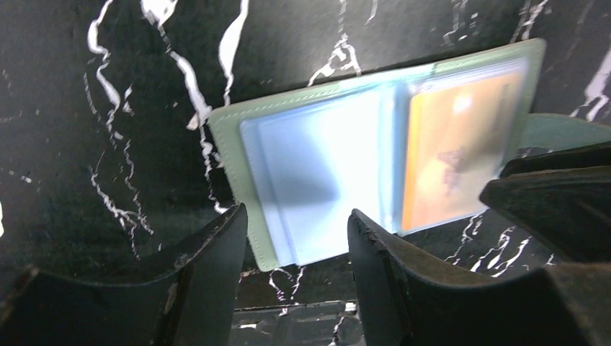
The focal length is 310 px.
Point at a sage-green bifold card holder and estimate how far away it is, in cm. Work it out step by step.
Location: (389, 143)
Endpoints: (233, 192), (523, 127)
Size in the image = sqrt((523 - 233)^2 + (192 - 127)^2) = 297 px
Physical size ≈ 15.8 cm
Distance from the camera = focal length * physical size / size in the image = 310 * 15.8 / 297 = 16.5 cm
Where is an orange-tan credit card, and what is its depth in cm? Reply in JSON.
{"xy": [461, 114], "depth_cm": 15.2}
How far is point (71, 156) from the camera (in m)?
0.132
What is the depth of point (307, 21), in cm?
12.2
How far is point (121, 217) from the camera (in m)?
0.154
